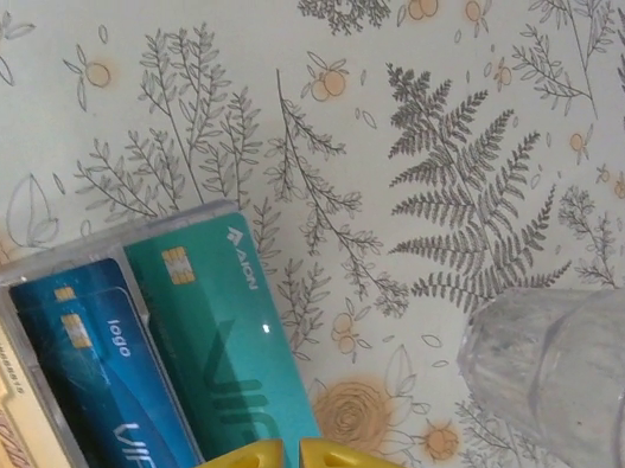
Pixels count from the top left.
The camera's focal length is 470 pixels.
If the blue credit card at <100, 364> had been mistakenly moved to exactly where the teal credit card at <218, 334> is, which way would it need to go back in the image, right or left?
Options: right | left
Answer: left
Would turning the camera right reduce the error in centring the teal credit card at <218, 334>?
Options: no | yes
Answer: no
